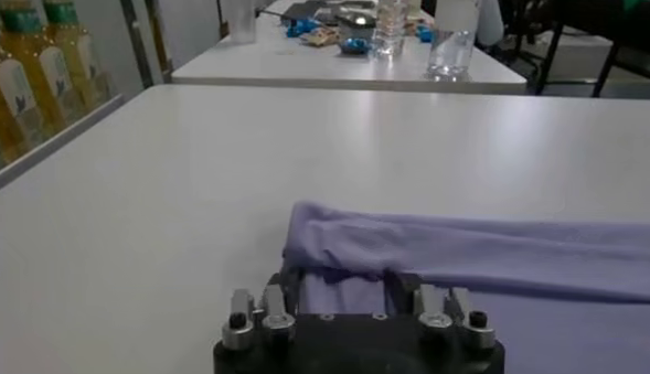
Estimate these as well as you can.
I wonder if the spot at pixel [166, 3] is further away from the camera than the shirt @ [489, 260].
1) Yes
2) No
1)
